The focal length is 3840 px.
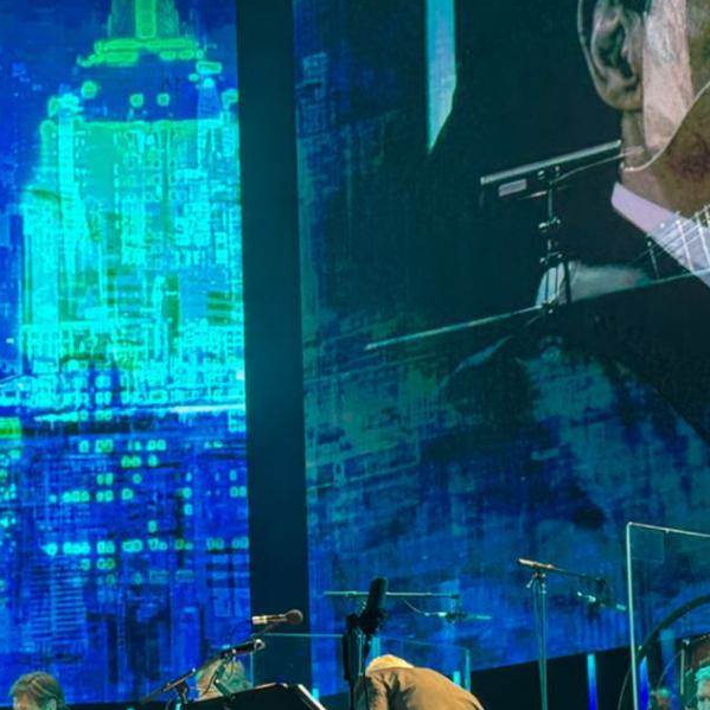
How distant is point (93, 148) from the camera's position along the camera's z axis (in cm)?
2528

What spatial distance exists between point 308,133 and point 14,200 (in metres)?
2.42

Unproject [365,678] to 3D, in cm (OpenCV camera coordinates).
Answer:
(4, 116, 1379)

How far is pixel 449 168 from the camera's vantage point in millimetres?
22383

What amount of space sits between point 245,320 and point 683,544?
386 inches

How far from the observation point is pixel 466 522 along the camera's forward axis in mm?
21514

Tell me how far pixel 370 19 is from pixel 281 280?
1.83 m

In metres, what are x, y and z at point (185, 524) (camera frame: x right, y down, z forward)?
(-1.06, 1.06, 24.06)

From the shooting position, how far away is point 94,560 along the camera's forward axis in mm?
23978

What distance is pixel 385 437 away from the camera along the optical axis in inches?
879

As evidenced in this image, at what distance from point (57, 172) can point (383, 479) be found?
4.14m

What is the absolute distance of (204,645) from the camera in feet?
77.6

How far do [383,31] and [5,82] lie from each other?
330 centimetres

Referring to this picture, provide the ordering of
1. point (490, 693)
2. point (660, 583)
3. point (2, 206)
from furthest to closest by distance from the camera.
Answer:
1. point (2, 206)
2. point (490, 693)
3. point (660, 583)

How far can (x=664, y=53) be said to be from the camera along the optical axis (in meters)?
20.8

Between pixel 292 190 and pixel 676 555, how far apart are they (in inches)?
375

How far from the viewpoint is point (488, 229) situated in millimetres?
21934

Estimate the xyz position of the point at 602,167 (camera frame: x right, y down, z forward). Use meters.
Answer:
(1.36, -1.03, 21.06)

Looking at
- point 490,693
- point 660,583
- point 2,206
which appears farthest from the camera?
point 2,206

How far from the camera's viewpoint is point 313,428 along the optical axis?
2301 cm

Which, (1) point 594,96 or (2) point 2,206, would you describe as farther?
(2) point 2,206
